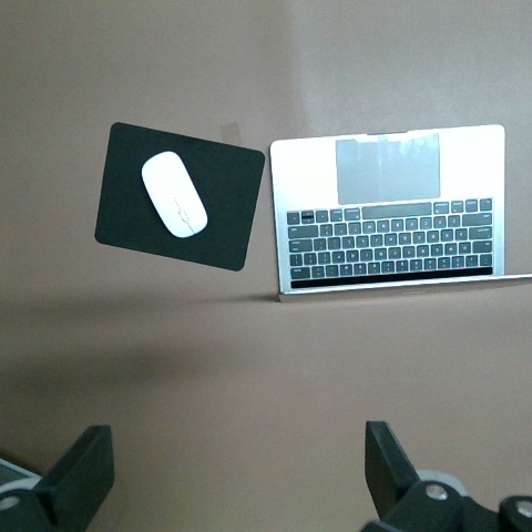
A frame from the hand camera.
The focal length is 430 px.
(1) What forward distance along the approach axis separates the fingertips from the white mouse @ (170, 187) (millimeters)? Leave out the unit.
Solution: 397
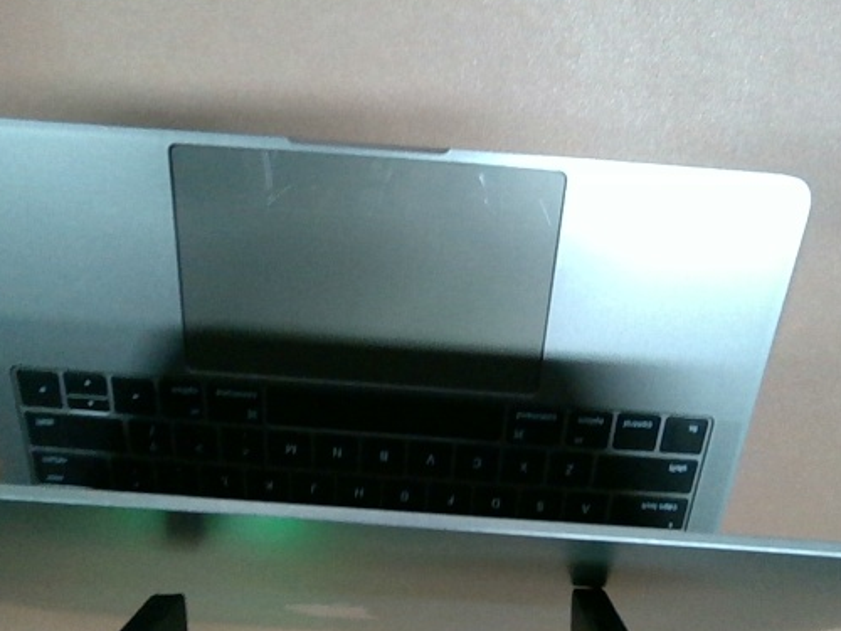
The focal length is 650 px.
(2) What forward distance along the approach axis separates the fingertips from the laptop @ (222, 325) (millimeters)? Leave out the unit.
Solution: 84
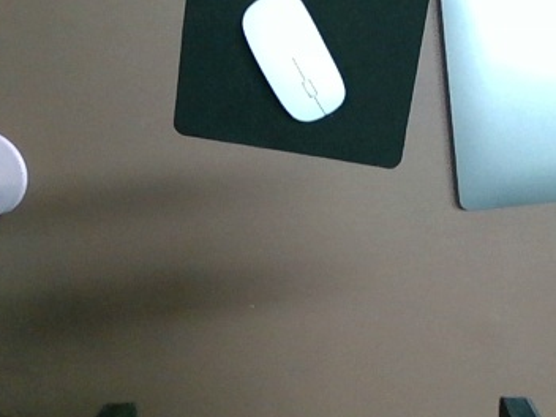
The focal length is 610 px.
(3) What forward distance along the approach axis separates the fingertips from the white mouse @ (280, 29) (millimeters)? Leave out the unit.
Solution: 361
